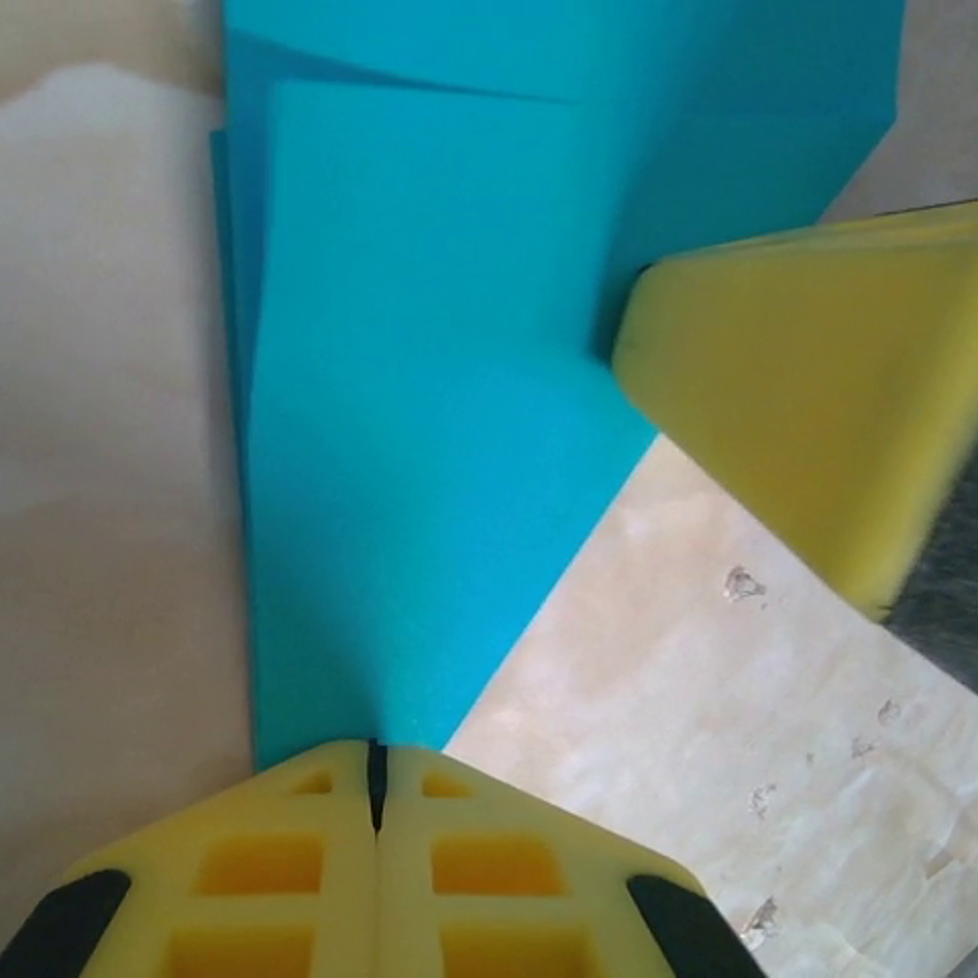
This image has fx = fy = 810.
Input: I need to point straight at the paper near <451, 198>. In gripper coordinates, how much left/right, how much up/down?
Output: 7 millimetres to the right, 64 millimetres up
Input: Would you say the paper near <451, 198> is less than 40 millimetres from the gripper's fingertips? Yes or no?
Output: no
